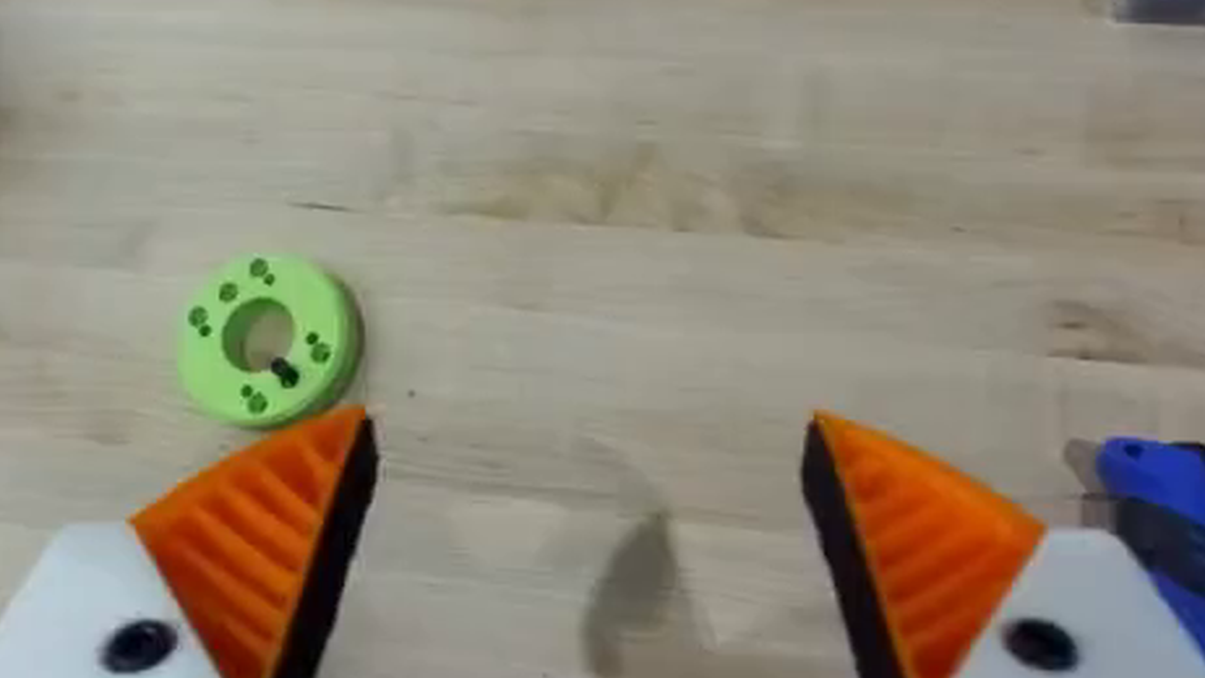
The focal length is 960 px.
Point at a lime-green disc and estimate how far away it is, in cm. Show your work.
Position in the image: (259, 288)
Edge pixels: (181, 341), (361, 341)
Size in pixels = 361 − 181 = 180 px
True size ≈ 9.0 cm
Distance from the camera = focal length × true size ÷ size in pixels = 960 × 9.0 ÷ 180 = 48.0 cm
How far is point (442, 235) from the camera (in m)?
0.48
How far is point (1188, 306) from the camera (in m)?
0.41
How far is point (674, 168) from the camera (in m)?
0.47
